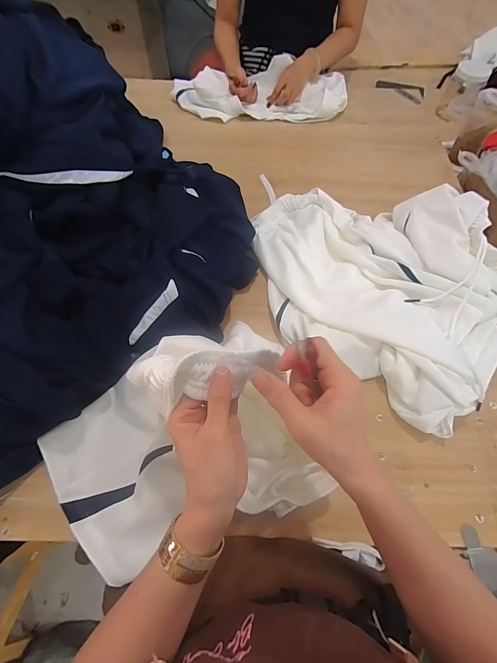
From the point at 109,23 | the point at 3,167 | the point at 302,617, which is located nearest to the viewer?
the point at 302,617

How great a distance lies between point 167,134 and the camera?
837mm

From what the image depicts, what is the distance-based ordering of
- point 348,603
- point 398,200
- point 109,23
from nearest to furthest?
point 348,603, point 398,200, point 109,23

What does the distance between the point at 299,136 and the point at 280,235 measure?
0.40m

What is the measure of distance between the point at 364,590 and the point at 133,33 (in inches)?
88.94

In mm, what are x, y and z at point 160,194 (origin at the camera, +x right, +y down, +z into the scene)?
(-152, -236, 545)

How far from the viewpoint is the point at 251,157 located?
81.4 cm

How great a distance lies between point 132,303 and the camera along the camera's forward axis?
0.51 m

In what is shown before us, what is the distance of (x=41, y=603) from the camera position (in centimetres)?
98.2

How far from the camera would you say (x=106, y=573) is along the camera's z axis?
403 millimetres

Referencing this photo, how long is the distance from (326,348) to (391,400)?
323 millimetres

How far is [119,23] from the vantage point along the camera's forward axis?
4.965ft

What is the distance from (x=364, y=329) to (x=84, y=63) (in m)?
0.63

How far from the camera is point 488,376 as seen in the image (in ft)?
1.69

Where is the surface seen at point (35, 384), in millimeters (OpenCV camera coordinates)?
(-272, 68, 403)

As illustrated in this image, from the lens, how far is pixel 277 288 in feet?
2.01

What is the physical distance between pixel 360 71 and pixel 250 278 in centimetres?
96.6

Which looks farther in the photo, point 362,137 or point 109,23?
point 109,23

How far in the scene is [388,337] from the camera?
1.891 feet

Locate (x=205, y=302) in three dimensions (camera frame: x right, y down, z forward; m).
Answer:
(-0.072, -0.049, 0.535)

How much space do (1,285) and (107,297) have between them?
13.9 cm

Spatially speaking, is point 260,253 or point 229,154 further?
point 229,154

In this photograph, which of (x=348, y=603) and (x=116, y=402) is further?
(x=116, y=402)
